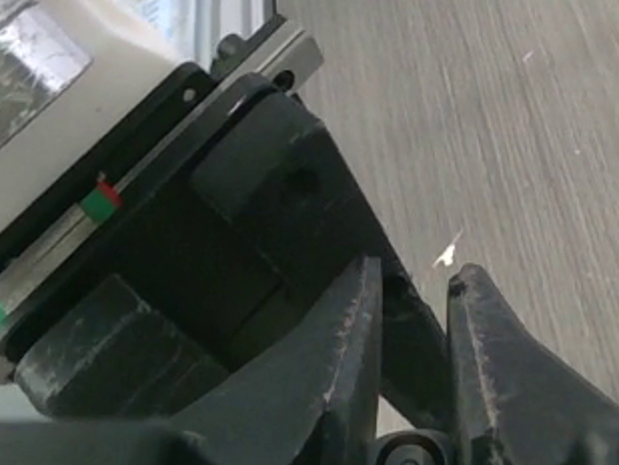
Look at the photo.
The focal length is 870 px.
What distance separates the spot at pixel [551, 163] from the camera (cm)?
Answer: About 42.1 cm.
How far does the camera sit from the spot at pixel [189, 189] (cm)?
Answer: About 14.4 cm.
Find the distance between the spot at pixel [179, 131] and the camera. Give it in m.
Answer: Estimated at 0.145 m.
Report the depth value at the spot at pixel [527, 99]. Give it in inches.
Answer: 17.7 in, roughly.
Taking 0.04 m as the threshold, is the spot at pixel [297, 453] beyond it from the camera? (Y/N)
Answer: Y
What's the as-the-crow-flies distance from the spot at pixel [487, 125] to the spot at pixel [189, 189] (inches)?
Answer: It comes to 13.3 in.
